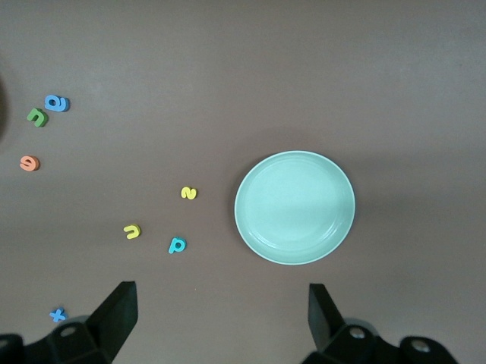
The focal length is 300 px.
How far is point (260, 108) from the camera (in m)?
0.47
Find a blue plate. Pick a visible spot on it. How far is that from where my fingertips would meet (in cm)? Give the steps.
Where the fingertips would meet: pixel (225, 290), depth ≈ 16.4 cm
Blue plate: pixel (294, 204), depth ≈ 50.4 cm
Forward = object depth - fingertip depth = 50.4 - 16.4 = 34.0 cm
Right of the fingertips ≈ 9.5 cm
Down from the fingertips ≈ -2.3 cm
Straight-line distance = √(forward² + right² + down²) = √(34.0² + 9.5² + (-2.3)²) = 35.4 cm
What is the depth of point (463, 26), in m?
0.44
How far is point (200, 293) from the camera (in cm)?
55.1
